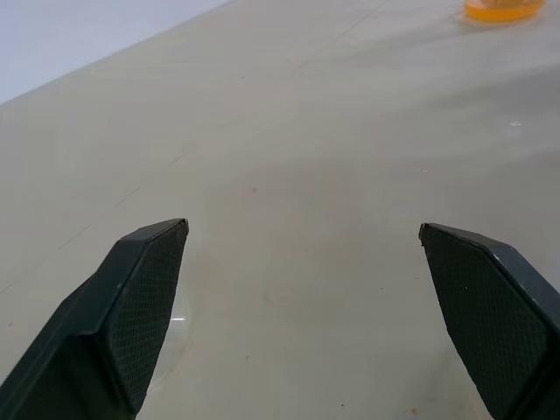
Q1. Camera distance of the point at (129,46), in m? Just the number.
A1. 0.539

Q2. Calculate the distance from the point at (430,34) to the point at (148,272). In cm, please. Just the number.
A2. 43.5

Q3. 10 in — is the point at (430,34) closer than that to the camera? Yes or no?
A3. no

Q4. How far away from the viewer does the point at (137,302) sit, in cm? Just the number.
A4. 6.7

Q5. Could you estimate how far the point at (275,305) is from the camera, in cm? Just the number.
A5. 14.6

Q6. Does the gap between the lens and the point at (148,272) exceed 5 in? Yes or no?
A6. no

